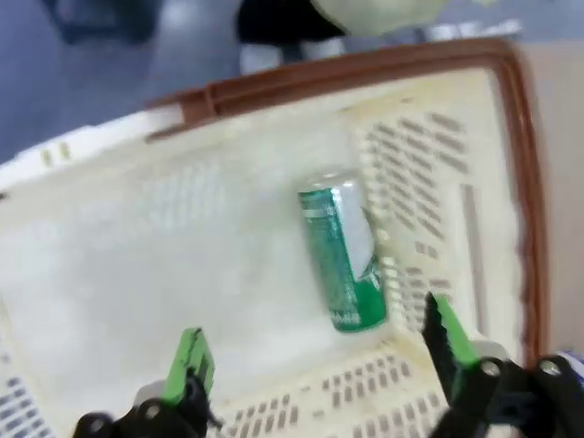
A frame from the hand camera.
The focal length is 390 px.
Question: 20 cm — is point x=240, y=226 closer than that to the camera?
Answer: no

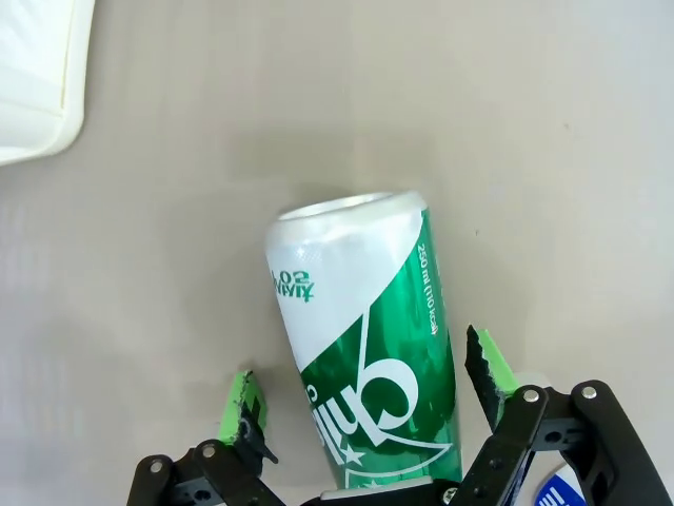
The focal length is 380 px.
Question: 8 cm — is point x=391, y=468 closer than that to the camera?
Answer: no

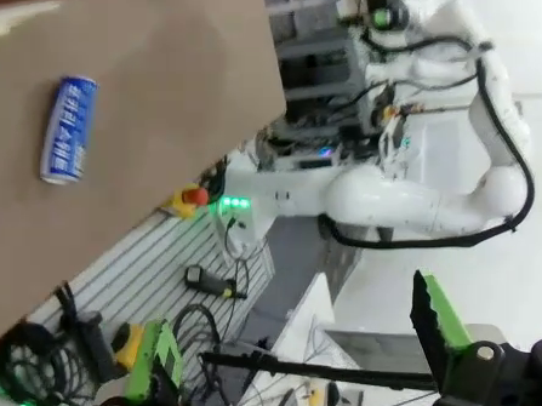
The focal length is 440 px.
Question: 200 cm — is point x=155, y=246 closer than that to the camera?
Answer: yes

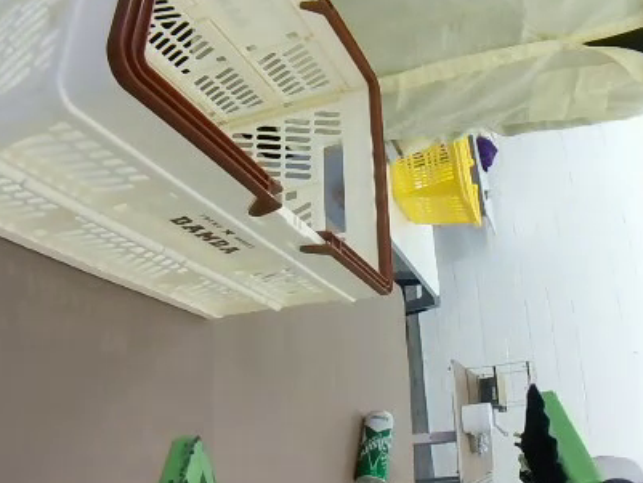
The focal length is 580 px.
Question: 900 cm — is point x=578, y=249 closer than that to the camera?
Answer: yes

